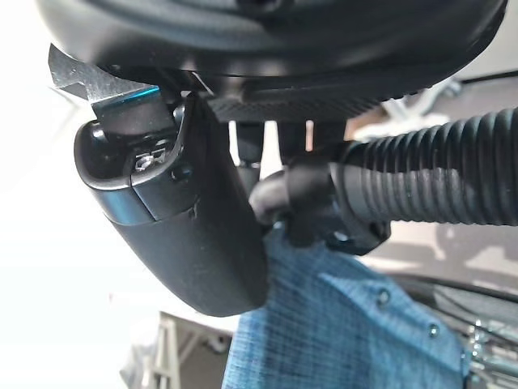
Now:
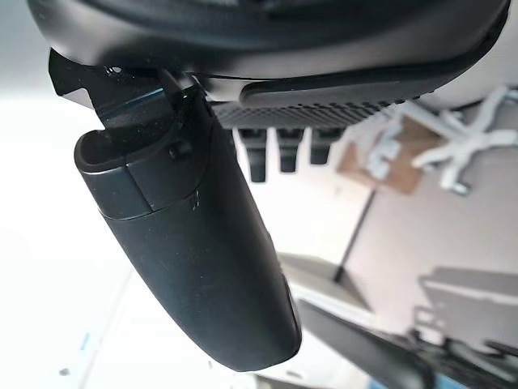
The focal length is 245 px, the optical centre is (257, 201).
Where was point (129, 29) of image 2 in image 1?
on the gripper
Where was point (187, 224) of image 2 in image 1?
on the gripper
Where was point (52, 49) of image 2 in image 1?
on the gripper
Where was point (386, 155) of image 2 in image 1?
hidden
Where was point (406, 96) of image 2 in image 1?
on the gripper
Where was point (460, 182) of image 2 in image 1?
hidden
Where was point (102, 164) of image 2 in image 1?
on the gripper
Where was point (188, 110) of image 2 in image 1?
on the gripper
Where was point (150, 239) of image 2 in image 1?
on the gripper
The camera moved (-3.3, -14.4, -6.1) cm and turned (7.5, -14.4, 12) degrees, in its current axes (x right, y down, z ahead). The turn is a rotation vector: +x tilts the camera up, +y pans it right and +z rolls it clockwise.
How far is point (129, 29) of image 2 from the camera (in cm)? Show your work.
Match in image 1: it moves with the camera, so can't triangulate
Estimated depth ≈ 4.4 cm
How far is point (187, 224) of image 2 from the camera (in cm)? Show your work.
Match in image 1: it moves with the camera, so can't triangulate
Estimated depth ≈ 6.3 cm
